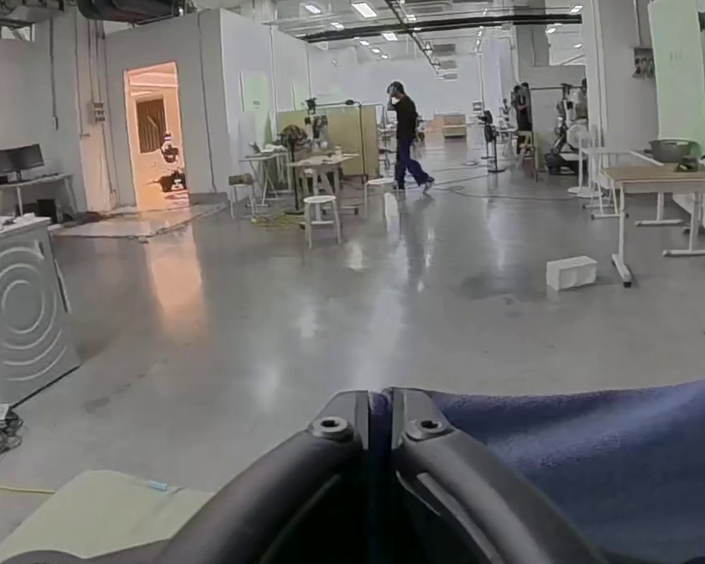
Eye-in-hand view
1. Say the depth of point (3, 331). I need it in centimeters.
190.0cm.
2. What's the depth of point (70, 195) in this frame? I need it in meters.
6.410m.
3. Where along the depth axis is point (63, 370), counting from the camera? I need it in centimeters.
226.5cm.
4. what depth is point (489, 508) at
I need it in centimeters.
7.1cm.
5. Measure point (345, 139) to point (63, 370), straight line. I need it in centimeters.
515.4cm.
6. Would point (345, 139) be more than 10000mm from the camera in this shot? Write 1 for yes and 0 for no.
0
